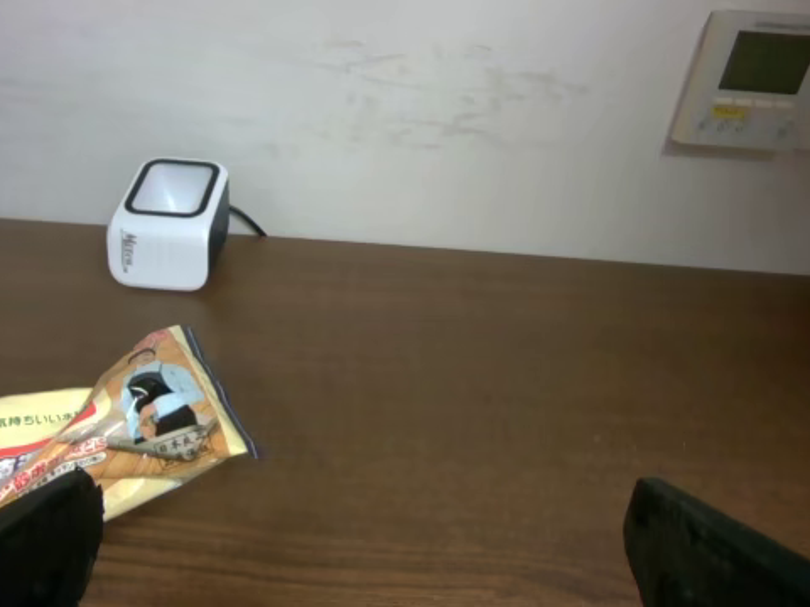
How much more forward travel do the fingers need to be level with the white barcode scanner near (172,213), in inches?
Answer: Roughly 16.0 in.
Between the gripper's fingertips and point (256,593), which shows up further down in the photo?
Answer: Point (256,593) is further down in the photo.
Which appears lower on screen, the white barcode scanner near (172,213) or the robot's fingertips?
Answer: The robot's fingertips are lower in the photo.
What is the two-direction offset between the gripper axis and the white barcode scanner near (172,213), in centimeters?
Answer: The gripper should go 17.2 cm left and 6.0 cm down.
